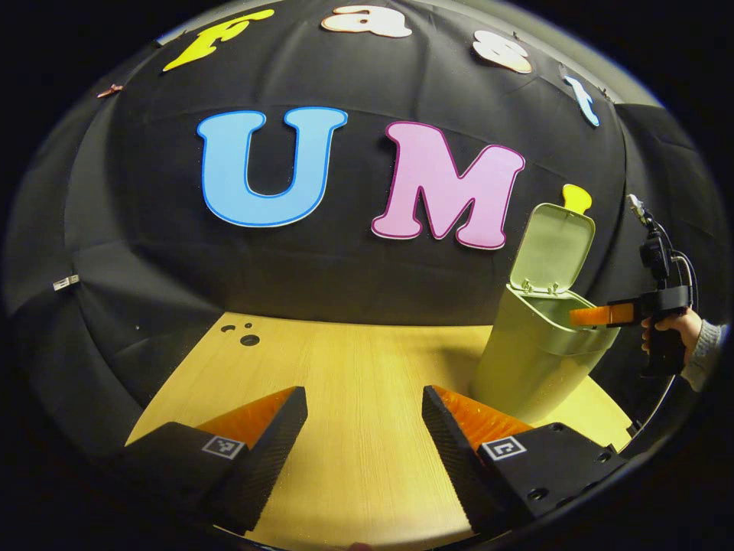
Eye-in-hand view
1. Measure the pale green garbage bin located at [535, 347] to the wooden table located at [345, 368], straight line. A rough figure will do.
40 centimetres
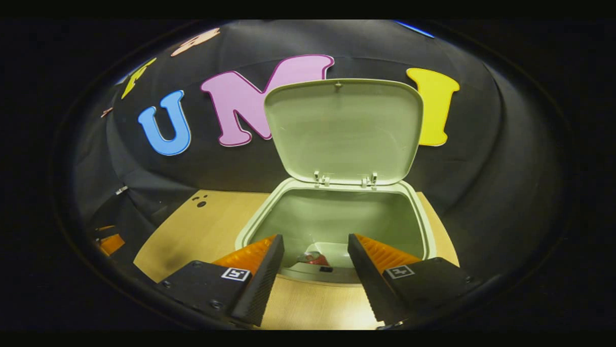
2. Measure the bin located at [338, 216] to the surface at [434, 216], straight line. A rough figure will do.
41 centimetres
